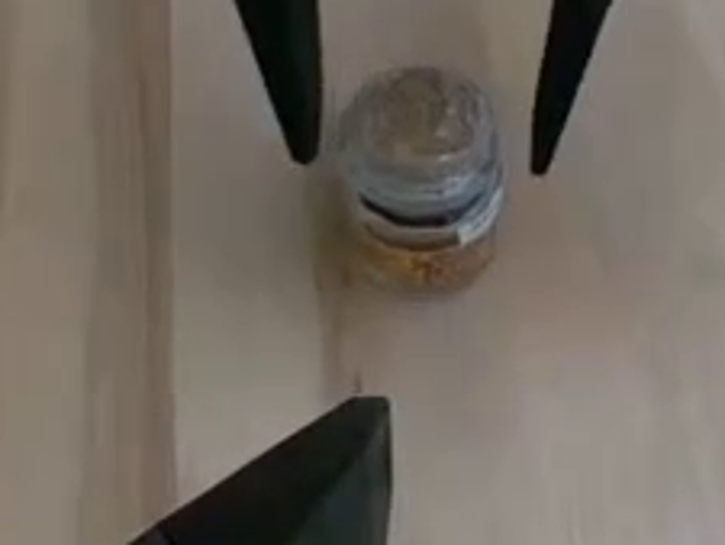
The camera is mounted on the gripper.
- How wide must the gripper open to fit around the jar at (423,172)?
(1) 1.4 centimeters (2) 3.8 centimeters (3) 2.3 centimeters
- 2
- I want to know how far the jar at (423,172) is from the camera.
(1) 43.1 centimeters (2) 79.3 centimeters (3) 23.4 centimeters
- 3
